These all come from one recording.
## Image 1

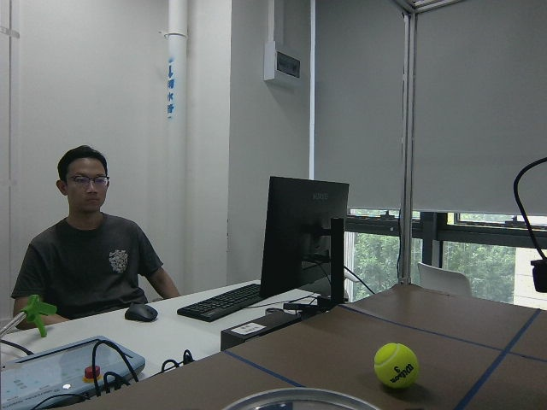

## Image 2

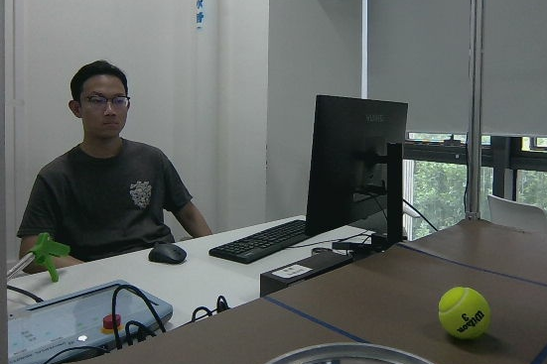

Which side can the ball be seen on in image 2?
right
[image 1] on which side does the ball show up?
right
